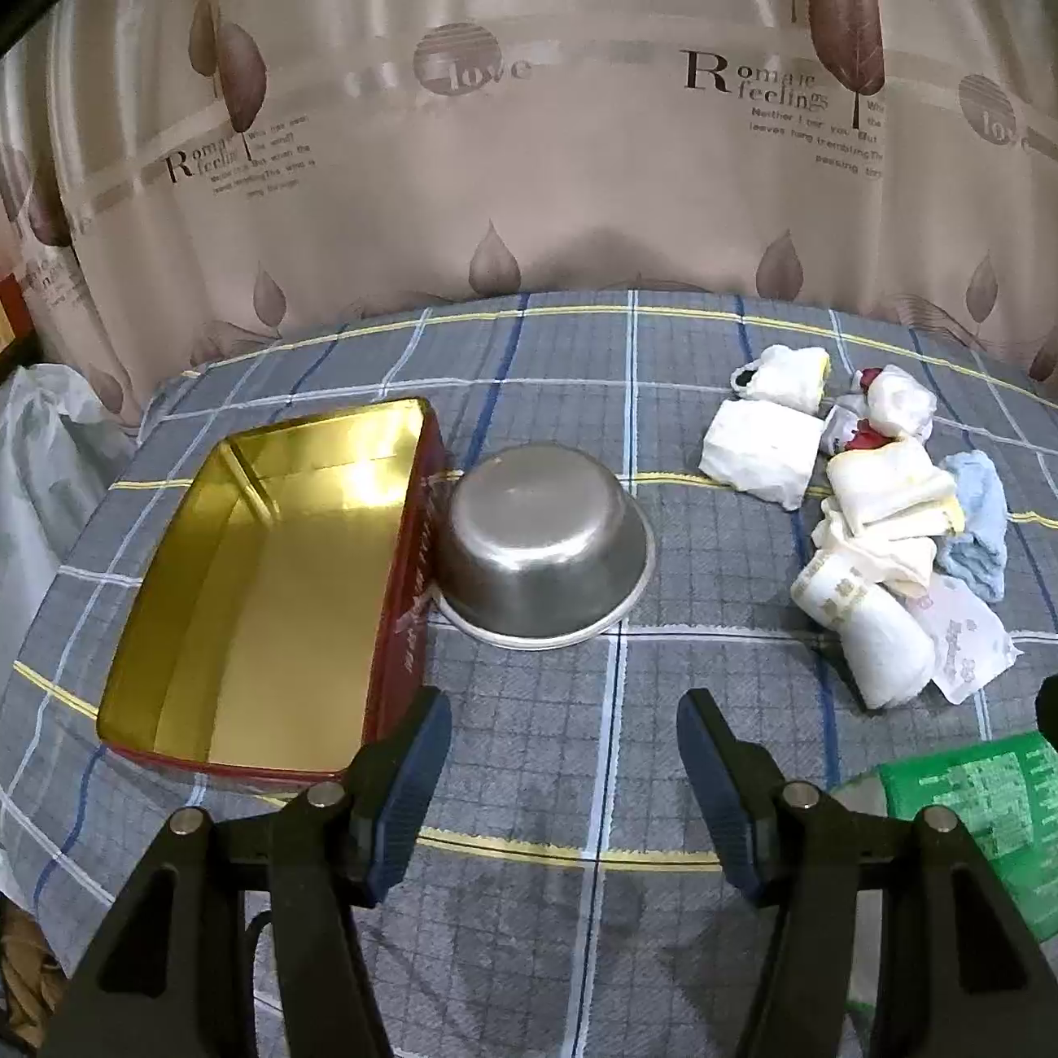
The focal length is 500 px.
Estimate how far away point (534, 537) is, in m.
0.231
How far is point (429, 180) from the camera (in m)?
0.350
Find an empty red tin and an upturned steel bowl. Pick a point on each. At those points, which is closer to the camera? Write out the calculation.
Empty red tin: at (270, 587), depth ≈ 27.0 cm
Upturned steel bowl: at (543, 546), depth ≈ 22.8 cm
Compare the depths: 22.8 < 27.0
Answer: upturned steel bowl
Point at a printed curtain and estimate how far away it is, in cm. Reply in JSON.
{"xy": [571, 163], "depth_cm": 34.0}
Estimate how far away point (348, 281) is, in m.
0.442
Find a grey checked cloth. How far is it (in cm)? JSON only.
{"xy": [571, 351], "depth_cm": 40.1}
